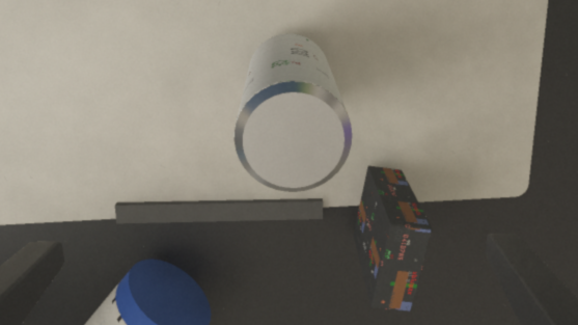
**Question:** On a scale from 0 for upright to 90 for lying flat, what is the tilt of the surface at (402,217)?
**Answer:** 0 deg.

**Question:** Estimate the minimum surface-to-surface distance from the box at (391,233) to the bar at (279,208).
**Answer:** 2.6 cm.

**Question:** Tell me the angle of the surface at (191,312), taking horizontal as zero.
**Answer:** 90 deg.

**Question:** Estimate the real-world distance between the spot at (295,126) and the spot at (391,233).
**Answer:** 11.0 cm.

